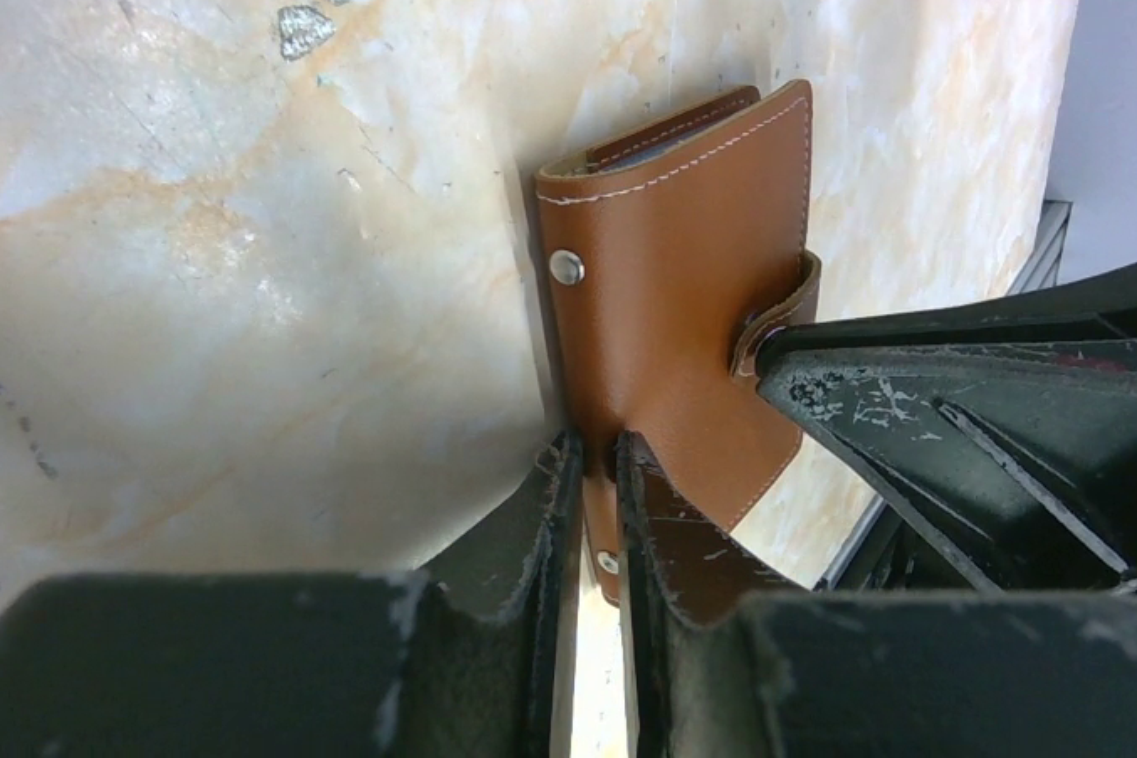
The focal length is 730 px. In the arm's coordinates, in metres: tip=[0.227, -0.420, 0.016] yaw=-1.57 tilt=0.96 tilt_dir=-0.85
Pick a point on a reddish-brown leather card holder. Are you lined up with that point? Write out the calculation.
Reddish-brown leather card holder: at (686, 269)
Spot straight below the gripper: (596, 448)
Error right in the picture ≈ 0.016 m
Error up in the picture ≈ 0.036 m
Picture right, in the arm's axes = (cos(yaw), sin(yaw)) = (cos(-1.57), sin(-1.57)) = (0.001, -1.000)
Picture up, in the arm's axes = (-sin(yaw), cos(yaw)) = (1.000, 0.001)
Move = error right * picture right + error up * picture up = 0.016 * (0.001, -1.000) + 0.036 * (1.000, 0.001) = (0.036, -0.016) m
New position = tip + move = (0.227, -0.420) + (0.036, -0.016) = (0.263, -0.436) m
Length of the move = sqrt(0.036^2 + (-0.016)^2) = 0.039 m
Lined up (within 0.02 m)? 0.039 >= 0.02, so no
